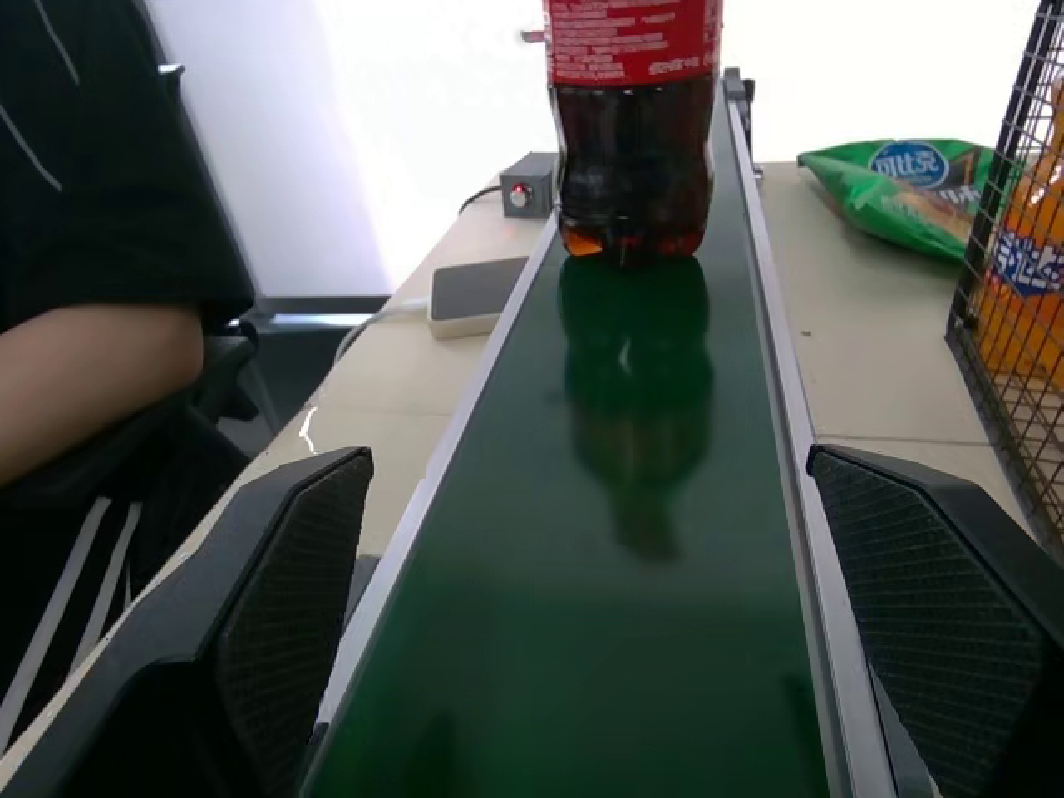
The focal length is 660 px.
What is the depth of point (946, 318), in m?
0.341
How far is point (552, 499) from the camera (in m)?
0.148
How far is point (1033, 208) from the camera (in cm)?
25.4
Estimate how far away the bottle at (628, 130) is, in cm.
23.4
